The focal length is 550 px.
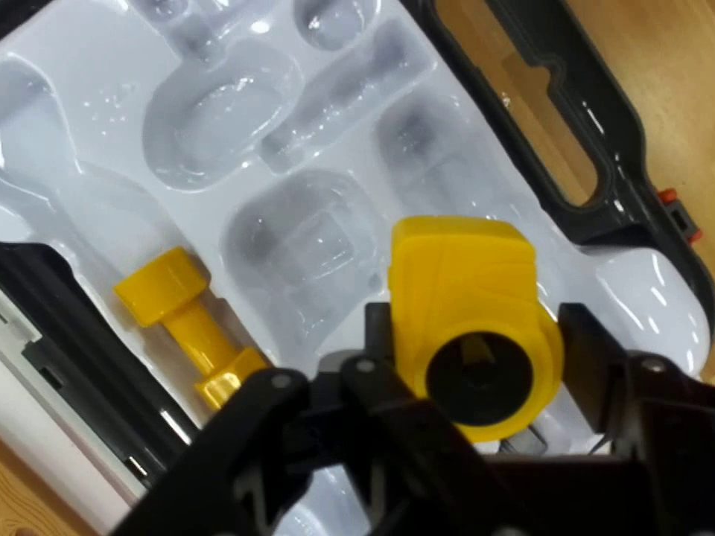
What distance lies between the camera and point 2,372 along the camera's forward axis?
0.829 feet

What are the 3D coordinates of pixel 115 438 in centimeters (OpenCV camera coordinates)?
(-9.3, 6.6, 21.5)

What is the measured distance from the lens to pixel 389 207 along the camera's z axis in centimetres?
21.0

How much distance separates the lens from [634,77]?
1.190ft

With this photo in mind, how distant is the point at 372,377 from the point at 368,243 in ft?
0.409

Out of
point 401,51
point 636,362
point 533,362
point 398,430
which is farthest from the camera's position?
point 401,51

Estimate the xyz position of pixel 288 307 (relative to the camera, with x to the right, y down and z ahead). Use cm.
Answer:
(-3.0, 1.7, 24.1)

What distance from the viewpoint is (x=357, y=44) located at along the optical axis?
207 mm

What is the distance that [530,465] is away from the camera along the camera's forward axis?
94mm

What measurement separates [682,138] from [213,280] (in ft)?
1.098

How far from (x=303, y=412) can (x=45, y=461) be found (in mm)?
205

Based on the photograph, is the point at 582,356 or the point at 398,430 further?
the point at 582,356

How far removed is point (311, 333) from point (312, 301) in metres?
0.015

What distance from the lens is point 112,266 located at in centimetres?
21.5

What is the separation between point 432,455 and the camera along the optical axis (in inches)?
3.46

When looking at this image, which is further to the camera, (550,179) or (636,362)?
(550,179)

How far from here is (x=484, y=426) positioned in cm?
15.2

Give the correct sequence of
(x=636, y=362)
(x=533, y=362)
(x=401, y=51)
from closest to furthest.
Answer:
(x=636, y=362) → (x=533, y=362) → (x=401, y=51)

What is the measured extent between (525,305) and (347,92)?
115mm

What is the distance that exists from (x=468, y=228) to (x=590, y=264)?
0.078 m

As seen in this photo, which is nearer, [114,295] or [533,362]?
[533,362]

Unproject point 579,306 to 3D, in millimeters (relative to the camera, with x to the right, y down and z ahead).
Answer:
(64, 11, 155)

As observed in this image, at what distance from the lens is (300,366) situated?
0.736ft
